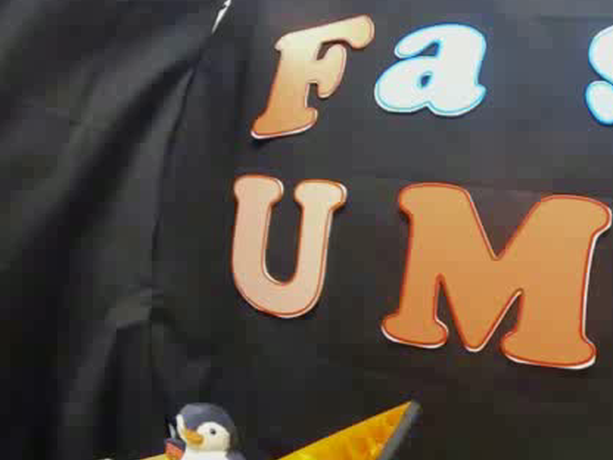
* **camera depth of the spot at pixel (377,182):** 90.7 cm
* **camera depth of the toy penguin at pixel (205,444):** 70.3 cm
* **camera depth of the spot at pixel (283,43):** 121.2 cm
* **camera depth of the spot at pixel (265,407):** 98.9 cm
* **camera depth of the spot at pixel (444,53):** 90.0 cm
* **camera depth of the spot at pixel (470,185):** 79.1 cm
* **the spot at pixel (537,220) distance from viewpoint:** 70.5 cm
